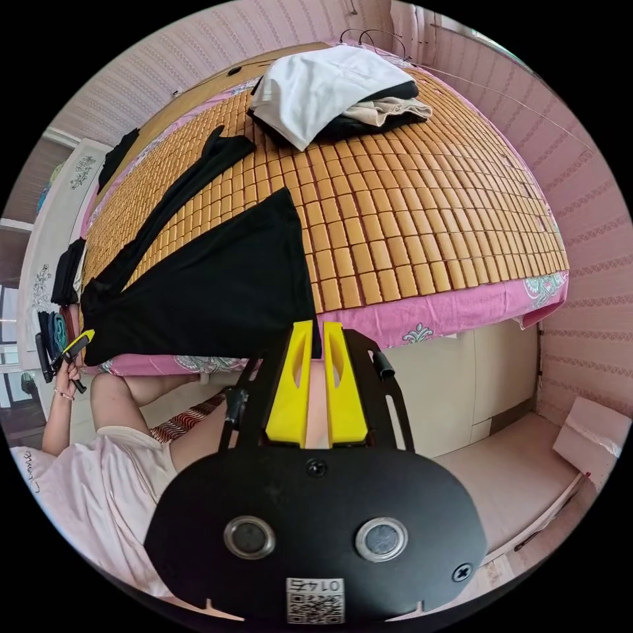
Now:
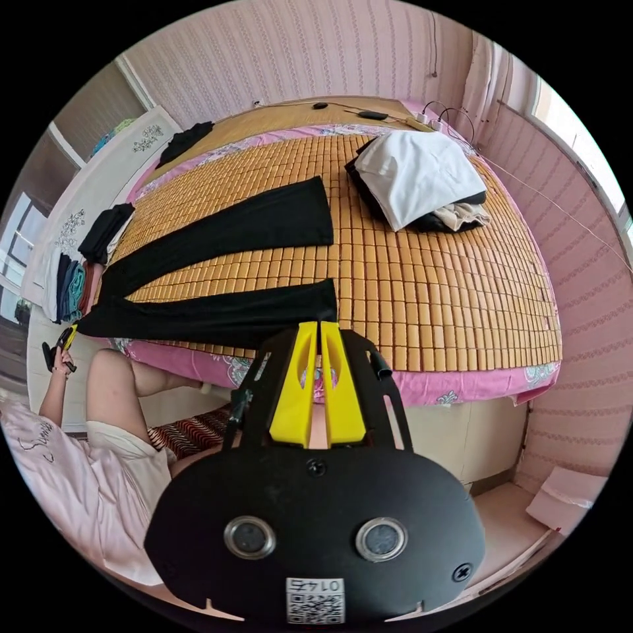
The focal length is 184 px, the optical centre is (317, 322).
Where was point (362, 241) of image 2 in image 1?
[267, 174]
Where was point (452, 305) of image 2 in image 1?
[395, 211]
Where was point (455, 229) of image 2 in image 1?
[378, 124]
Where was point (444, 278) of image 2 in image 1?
[376, 182]
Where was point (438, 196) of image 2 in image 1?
[342, 96]
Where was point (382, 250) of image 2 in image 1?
[290, 176]
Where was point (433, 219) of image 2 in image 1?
[344, 121]
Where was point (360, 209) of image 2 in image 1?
[265, 144]
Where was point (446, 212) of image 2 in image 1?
[360, 110]
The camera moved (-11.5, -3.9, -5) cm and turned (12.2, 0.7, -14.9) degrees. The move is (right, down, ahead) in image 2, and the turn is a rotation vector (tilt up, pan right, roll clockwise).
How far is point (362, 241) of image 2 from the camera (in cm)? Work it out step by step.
In image 1: (267, 174)
Lens distortion: too large to triangulate
Estimated depth ≈ 33.5 cm
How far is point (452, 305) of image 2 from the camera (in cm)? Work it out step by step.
In image 1: (395, 211)
Lens distortion: too large to triangulate
Estimated depth ≈ 27.9 cm
